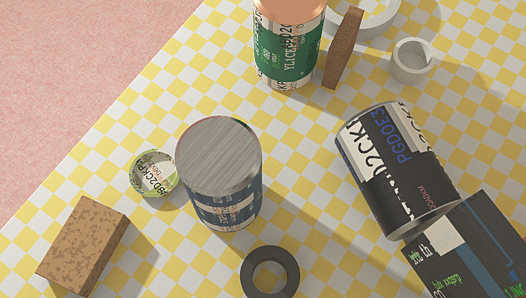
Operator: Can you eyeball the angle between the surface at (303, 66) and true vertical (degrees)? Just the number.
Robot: 0
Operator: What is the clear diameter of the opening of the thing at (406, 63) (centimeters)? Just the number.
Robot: 3.5
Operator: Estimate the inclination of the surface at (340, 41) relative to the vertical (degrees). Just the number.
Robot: 90
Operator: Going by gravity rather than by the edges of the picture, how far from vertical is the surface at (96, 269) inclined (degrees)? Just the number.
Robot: 1
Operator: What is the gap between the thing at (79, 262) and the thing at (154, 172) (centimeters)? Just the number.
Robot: 2.5
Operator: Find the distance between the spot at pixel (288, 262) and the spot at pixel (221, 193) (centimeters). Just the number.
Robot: 11.8
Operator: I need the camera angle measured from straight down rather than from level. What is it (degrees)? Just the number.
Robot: 23
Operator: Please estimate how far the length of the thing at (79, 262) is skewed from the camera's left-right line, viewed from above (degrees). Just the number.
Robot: 66
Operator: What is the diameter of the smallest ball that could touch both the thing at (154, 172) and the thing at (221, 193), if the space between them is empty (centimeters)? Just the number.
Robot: 1.8
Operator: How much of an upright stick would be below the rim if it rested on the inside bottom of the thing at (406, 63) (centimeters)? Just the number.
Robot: 2.0
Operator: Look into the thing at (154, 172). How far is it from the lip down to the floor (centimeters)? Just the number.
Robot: 0.8
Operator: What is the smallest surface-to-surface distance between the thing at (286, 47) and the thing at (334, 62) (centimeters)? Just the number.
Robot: 1.2
